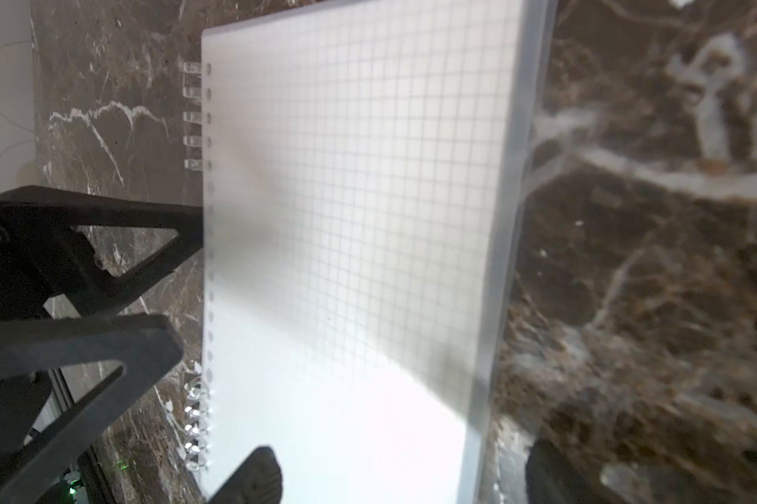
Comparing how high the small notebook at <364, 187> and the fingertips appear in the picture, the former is higher.
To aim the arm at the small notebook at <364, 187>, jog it 0.5 inches left and 1.8 inches up.
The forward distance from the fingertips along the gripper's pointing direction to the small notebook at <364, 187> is 2.2 inches.
